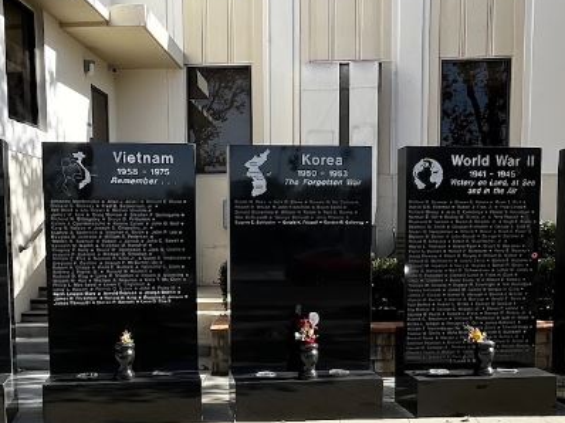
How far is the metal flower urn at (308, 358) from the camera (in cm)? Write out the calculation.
Edge pixels: (309, 342), (308, 379)
Physical size ≈ 33.1 cm
Size in the image = √((309 − 308)² + (379 − 342)²) = 37 px
Focal length ≈ 570 px
Depth = focal length × physical size / size in the image = 570 × 33.1 / 37 = 509.9 cm
